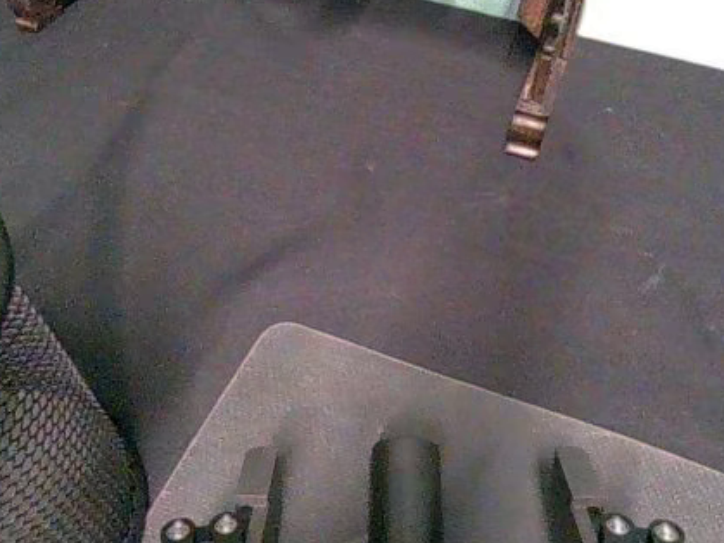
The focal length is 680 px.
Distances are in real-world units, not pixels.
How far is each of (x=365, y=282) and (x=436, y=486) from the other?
8.3 cm

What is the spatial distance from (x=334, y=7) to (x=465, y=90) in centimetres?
9.4

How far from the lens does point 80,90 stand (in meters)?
0.31

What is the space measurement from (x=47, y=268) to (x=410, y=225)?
0.432 ft

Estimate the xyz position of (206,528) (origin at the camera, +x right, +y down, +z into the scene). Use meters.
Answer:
(-0.032, 0.053, 0.143)

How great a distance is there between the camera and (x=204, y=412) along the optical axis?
20.9 cm

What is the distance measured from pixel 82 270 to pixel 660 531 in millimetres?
201

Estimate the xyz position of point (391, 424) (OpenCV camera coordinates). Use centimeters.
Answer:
(0.9, 4.6, 20.5)

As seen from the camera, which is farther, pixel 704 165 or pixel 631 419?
pixel 704 165

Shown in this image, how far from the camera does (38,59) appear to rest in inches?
12.86

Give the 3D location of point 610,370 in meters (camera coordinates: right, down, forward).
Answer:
(0.079, 0.032, 0.215)

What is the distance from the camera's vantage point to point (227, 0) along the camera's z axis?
357 mm

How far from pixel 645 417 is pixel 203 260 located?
157mm

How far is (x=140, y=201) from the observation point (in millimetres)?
266

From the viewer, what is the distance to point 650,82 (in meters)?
0.31

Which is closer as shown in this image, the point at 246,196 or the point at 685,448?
the point at 685,448

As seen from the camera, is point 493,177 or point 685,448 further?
point 493,177

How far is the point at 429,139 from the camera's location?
0.29 metres

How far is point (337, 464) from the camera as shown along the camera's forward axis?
0.648 feet

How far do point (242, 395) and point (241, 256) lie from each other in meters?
0.06

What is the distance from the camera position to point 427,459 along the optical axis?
179mm
